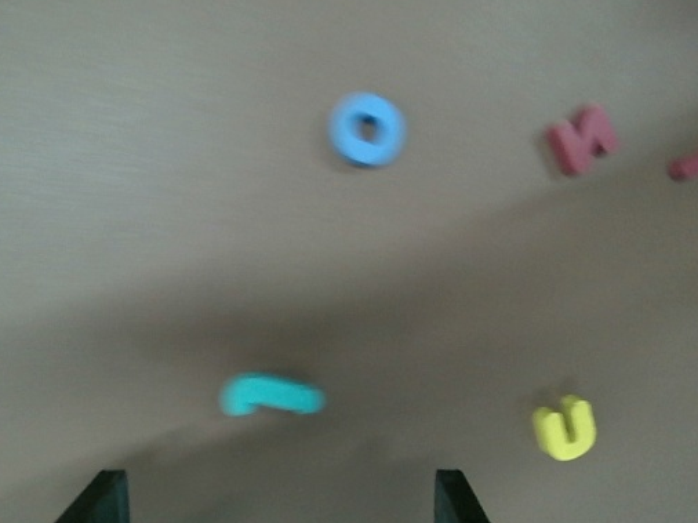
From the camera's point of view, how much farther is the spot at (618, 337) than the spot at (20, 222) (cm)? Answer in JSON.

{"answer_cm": 7.7}

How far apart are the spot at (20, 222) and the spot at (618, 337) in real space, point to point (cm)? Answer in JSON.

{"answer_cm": 24.9}

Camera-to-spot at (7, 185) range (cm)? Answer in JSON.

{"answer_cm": 17.0}

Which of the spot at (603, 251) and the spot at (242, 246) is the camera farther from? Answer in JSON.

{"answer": "spot at (603, 251)"}

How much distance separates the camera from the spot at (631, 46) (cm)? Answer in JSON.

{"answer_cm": 24.1}

